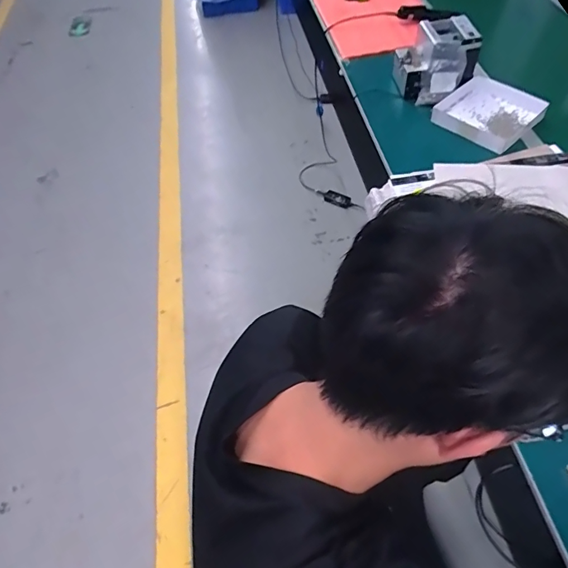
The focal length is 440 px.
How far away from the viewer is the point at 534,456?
0.655 m

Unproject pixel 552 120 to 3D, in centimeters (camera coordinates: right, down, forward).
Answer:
(96.2, -58.6, 156.9)

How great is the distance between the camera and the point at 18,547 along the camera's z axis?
1.253 meters

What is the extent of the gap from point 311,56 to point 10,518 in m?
2.196

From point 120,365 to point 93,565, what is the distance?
23.91 inches

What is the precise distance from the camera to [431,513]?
132.1 cm

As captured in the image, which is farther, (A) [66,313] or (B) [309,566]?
(A) [66,313]

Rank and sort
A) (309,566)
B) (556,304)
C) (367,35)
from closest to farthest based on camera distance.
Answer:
(556,304), (309,566), (367,35)

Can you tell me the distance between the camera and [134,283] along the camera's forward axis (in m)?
1.617

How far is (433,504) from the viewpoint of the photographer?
4.353 ft

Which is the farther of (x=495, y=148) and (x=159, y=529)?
(x=159, y=529)

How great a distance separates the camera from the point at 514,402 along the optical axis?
269mm

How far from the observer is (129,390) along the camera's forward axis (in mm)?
1537

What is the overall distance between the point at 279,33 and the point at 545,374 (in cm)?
234.4

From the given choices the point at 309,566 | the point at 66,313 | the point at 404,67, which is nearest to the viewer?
the point at 309,566

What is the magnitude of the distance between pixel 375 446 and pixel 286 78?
6.923ft

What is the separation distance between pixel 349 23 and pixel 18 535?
1876 millimetres

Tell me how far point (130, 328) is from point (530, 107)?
1.423 meters

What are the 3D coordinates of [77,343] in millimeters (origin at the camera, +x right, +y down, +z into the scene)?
(-740, 215, 1573)

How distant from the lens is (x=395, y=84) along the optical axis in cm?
117.3

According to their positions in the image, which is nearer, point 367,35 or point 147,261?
point 367,35

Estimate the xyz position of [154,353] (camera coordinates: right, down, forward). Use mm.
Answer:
(-469, 251, 1584)

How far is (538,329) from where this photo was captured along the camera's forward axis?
25.0cm
